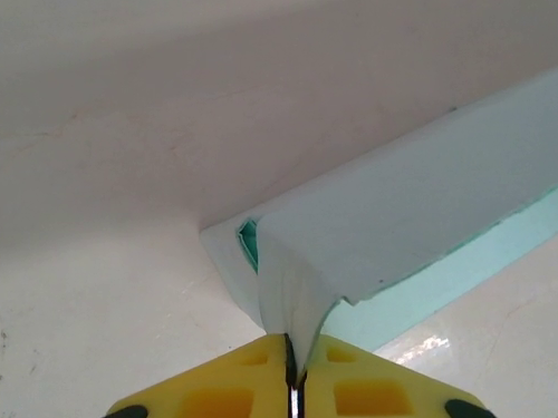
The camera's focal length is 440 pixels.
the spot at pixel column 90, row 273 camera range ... 18.4 cm
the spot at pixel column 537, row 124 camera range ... 10.4 cm
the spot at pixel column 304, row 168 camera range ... 21.1 cm
